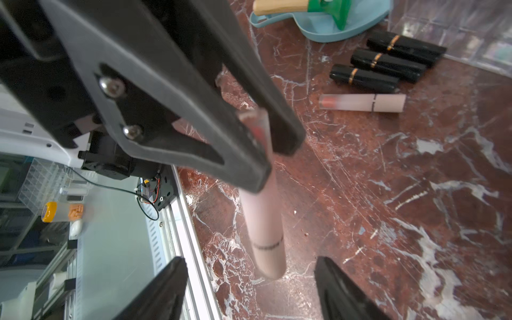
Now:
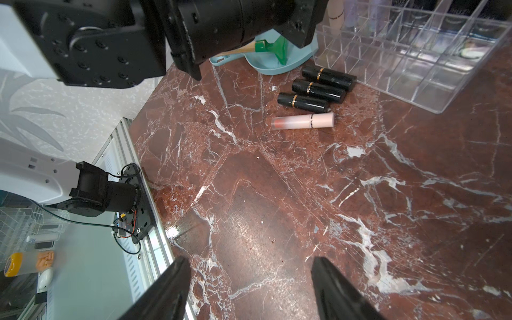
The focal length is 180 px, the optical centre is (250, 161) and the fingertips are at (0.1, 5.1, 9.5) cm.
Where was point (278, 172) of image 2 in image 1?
[320, 159]
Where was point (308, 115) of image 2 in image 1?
[369, 95]
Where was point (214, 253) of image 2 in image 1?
[238, 235]
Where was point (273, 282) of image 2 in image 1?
[303, 277]
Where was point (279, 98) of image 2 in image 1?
[333, 70]
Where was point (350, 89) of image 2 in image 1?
[434, 65]
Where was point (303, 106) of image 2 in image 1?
[363, 83]
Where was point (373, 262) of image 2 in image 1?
[434, 281]
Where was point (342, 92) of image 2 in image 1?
[423, 69]
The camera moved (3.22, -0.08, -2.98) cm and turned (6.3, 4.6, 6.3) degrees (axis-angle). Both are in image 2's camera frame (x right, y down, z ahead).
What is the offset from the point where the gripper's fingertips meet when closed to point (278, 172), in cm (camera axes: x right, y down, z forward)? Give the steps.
Same point in image 1: (320, 159)
Lens distortion: small
Without the rotation = (320, 159) rotated by (-6.3, -4.6, -6.3) degrees = (304, 172)
Shift in x = 304 - 278 = 26 px
Pixels from centre = 304 - 250 = 54 px
Depth = (focal length * move right - pixels from centre * move ahead) / shift = (180 * 3.22 - 54 * (-2.98)) / 26 = (579.6 - (-160.92)) / 26 = 740.52 / 26 = 28.5 cm
Right of the camera = (x - centre x) * depth / focal length = (278 - 250) * 28.5 / 180 = 4.4 cm
Down from the camera = (y - centre y) * depth / focal length = (172 - 161) * 28.5 / 180 = 1.7 cm
From the fingertips = (right, down, depth) - fingertips = (4.4, 1.7, 28.5) - (0.1, 5.1, 9.5) = (4.3, -3.4, 19.0) cm
Between the fingers? no
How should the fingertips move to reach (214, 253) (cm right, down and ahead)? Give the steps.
Same point in image 1: (238, 235)
Lens distortion: small
Without the rotation = (238, 235) rotated by (-6.3, -4.6, -6.3) degrees = (232, 262)
Shift in x = 232 - 214 = 18 px
Pixels from centre = 232 - 250 = -18 px
Depth = (focal length * move right - pixels from centre * move ahead) / shift = (180 * 3.22 - (-18) * (-2.98)) / 18 = (579.6 - 53.64) / 18 = 525.96 / 18 = 29.2 cm
Right of the camera ≈ -5.7 cm
Down from the camera ≈ 13.9 cm
From the fingertips = (right, down, depth) - fingertips = (-5.7, 13.9, 29.2) - (0.1, 5.1, 9.5) = (-5.8, 8.8, 19.7) cm
Between the fingers? no
